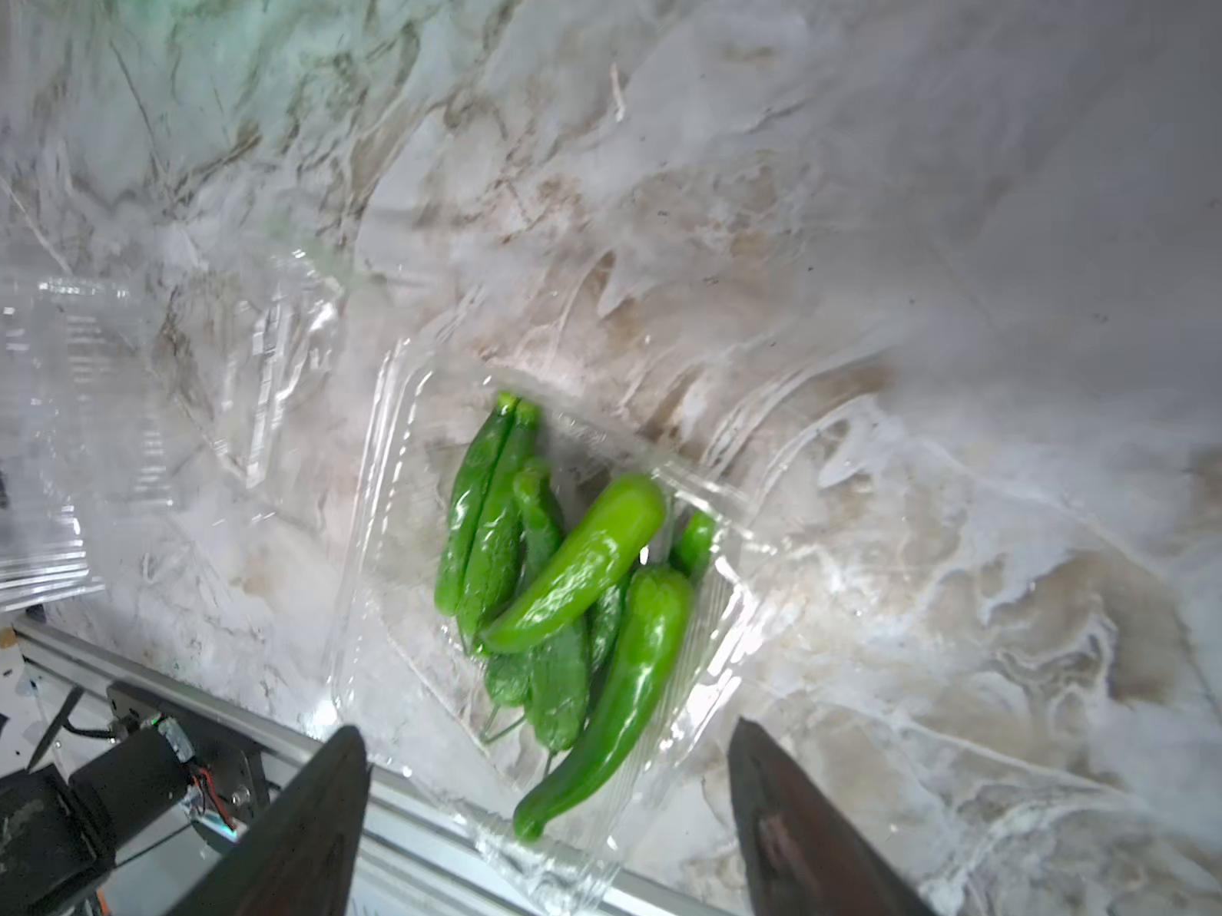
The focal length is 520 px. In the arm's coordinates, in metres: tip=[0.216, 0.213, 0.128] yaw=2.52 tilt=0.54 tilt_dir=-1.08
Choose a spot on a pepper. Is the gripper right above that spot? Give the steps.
Pepper: pixel (659, 600)
Going straight down, the gripper lands at: (691, 544)
Offset right in the image ≈ -0.004 m
Offset up in the image ≈ -0.010 m
Image right, in the arm's axes = (cos(yaw), sin(yaw)) = (cos(2.52), sin(2.52)) = (-0.813, 0.582)
Image up, in the arm's axes = (-sin(yaw), cos(yaw)) = (-0.582, -0.813)
Move = offset right * image right + offset up * image up = -0.004 * (-0.813, 0.582) + (-0.010) * (-0.582, -0.813) = (0.009, 0.006) m
Goal = tip + move = (0.216, 0.213) + (0.009, 0.006) = (0.225, 0.219) m
Distance to move = sqrt(0.009^2 + 0.006^2) = 0.011 m
Lined up (within 0.02 m)? 0.011 < 0.02, so yes
